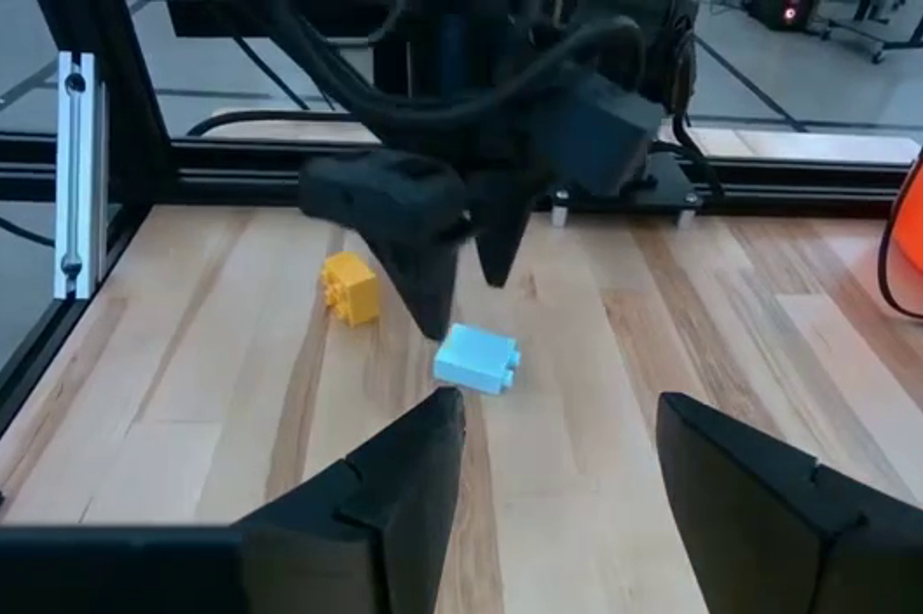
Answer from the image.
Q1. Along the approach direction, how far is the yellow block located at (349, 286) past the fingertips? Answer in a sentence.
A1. Moving straight along its axis, the tool tip reaches the level of the yellow block located at (349, 286) after 21.8 cm.

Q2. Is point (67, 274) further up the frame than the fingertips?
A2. Yes.

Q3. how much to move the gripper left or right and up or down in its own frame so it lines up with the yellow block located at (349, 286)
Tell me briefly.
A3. Move the gripper 10.3 cm left and 4.4 cm down.

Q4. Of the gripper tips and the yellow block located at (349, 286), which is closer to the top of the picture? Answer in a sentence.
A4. The yellow block located at (349, 286) is nearer the top of the picture than the gripper tips.

